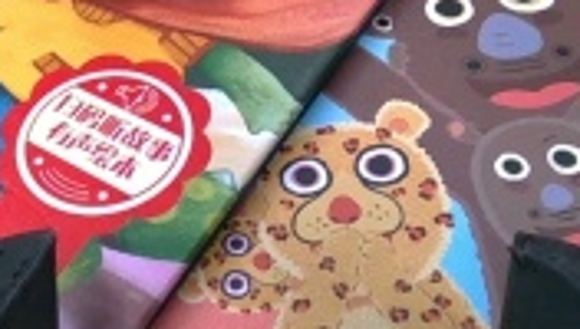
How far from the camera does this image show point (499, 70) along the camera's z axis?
0.464 feet

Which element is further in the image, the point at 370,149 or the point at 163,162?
the point at 370,149

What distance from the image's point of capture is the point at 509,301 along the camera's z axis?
0.091 metres

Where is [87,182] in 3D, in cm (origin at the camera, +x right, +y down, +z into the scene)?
(-3.1, 0.3, 10.5)

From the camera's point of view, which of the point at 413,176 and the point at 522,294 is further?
the point at 413,176

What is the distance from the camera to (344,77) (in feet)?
0.459

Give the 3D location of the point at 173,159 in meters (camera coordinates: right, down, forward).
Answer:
(-0.018, -0.001, 0.109)

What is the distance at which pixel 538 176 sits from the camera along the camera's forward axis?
128 millimetres

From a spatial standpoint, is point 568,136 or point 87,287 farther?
point 568,136

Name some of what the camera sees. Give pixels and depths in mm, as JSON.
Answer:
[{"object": "animal book", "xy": [433, 258], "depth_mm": 118}]

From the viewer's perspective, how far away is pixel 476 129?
0.133m

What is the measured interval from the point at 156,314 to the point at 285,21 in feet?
0.213

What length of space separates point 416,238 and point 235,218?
0.099 feet

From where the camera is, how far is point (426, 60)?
142 mm

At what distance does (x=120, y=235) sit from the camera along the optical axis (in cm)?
10.1

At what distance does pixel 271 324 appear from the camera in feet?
0.365

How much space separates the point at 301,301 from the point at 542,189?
0.150ft

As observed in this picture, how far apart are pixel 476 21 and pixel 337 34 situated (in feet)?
0.093
